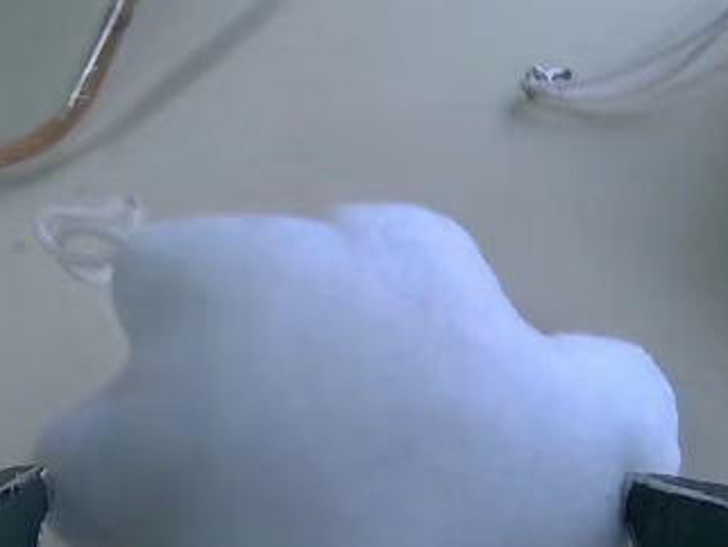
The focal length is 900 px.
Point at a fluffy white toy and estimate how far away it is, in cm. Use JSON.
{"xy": [341, 484], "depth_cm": 9.0}
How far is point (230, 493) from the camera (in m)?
0.091
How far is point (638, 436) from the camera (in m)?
0.099
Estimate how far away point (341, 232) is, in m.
0.102
